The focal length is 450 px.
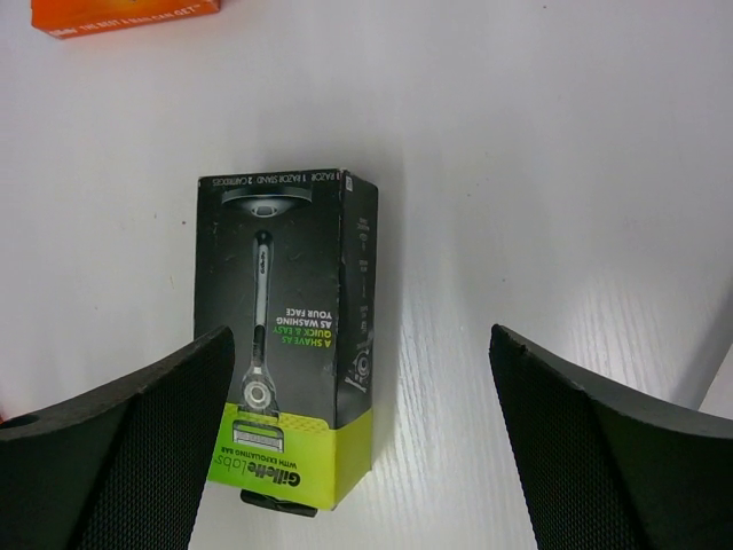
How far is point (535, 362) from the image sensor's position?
0.358 ft

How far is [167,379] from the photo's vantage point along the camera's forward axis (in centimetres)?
10.1

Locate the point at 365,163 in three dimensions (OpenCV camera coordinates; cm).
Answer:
(0.1, -7.2, 28.5)

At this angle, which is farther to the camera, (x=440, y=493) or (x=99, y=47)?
(x=99, y=47)

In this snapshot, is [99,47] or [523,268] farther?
[99,47]

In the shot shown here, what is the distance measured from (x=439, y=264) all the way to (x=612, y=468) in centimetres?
19.6

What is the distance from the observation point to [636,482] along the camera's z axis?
0.07 m

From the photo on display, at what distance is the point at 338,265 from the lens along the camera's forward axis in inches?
9.18

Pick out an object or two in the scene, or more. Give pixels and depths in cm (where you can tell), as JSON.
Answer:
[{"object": "white counter", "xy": [517, 171], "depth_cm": 25.2}, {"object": "orange pack", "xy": [120, 15]}]

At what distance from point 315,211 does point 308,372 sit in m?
0.09

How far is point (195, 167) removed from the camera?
1.098ft

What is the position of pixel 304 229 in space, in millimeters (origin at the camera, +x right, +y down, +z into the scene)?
(-32, -25, 240)

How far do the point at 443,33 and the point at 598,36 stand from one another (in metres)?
0.09

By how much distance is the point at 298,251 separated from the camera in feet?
0.79

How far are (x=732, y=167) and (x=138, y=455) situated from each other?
27.3 centimetres

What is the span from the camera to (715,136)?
0.718 ft

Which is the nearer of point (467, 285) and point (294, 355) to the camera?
point (294, 355)

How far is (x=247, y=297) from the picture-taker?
0.25 m
